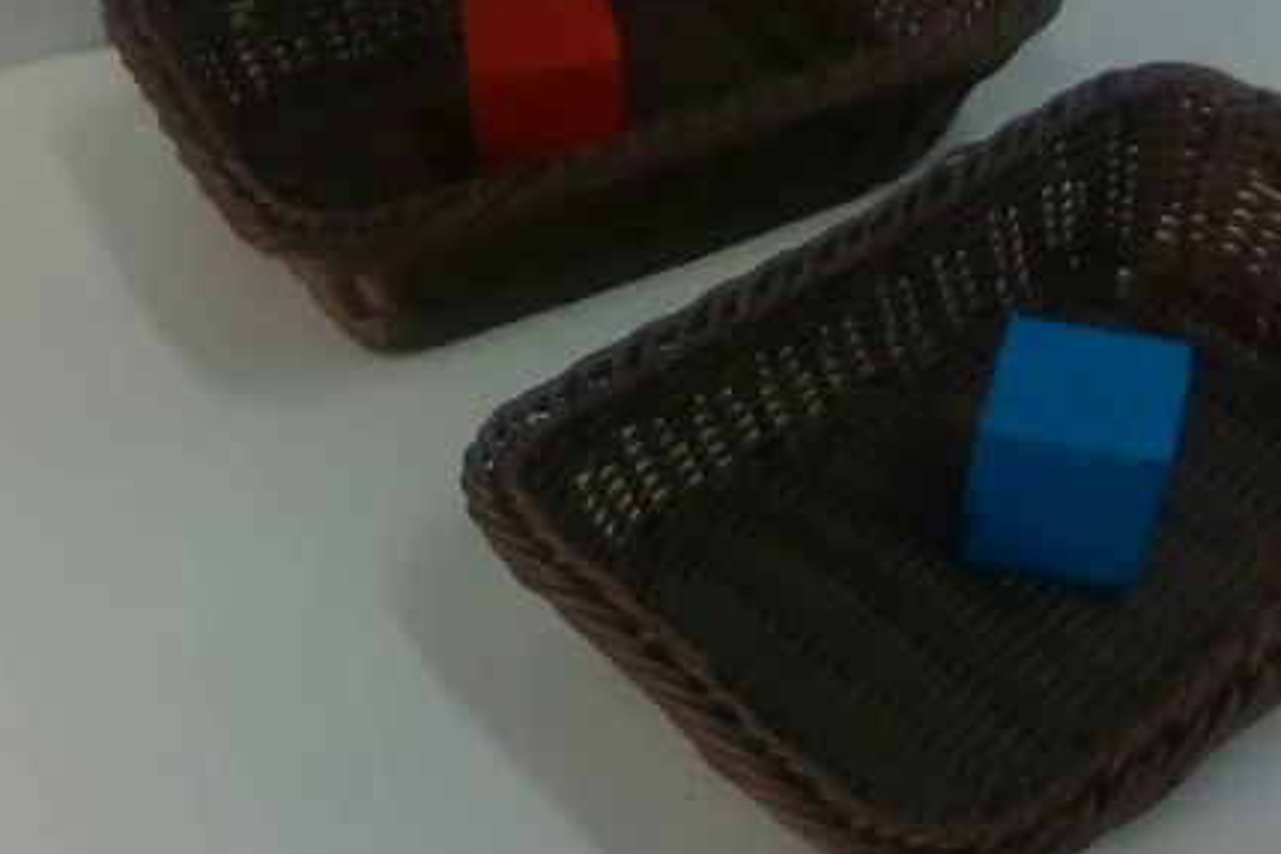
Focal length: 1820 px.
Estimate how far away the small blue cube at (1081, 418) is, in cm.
49.4
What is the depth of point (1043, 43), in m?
0.711
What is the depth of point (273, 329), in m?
0.619
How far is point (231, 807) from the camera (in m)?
0.491
